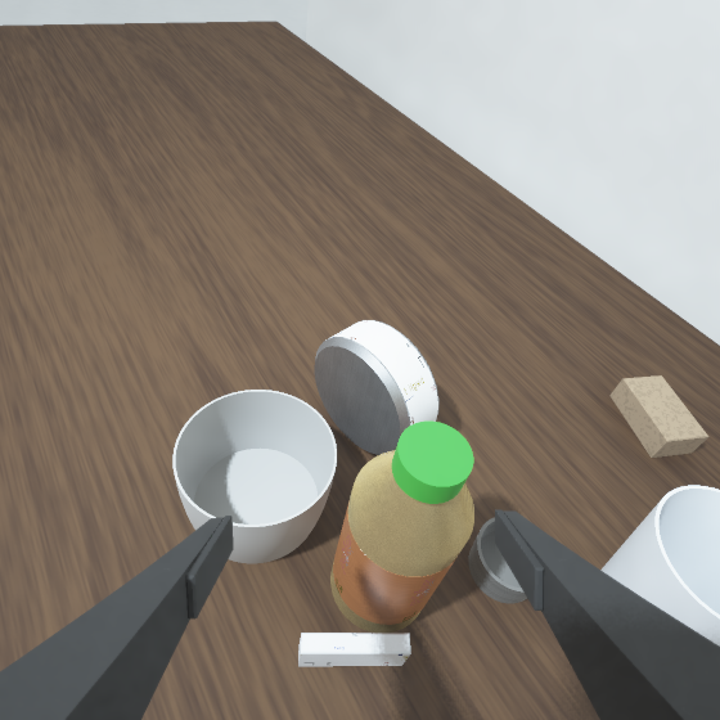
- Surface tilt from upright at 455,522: 29°
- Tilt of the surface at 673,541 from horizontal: 85°
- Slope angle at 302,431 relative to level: 86°
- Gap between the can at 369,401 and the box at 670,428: 17.3 cm
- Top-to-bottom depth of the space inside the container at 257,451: 5.3 cm
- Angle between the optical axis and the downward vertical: 44°
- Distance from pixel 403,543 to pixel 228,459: 15.9 cm
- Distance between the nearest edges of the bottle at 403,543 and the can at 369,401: 3.8 cm
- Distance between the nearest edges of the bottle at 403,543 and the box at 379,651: 0.6 cm
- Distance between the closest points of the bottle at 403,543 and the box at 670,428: 20.1 cm
